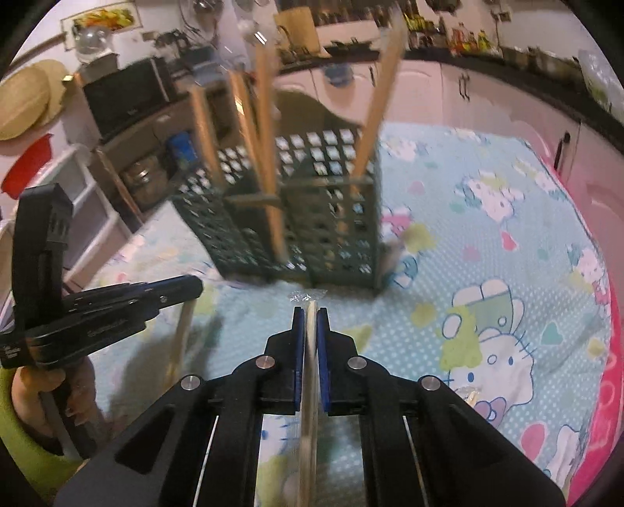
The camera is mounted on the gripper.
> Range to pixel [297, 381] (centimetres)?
7.2 cm
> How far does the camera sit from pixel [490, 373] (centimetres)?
12.3 cm
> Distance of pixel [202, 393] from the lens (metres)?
0.060 m
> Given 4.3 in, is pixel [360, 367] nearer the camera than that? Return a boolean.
true
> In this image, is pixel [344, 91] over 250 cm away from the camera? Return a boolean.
false
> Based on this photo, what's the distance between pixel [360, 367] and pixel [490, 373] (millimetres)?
134 mm
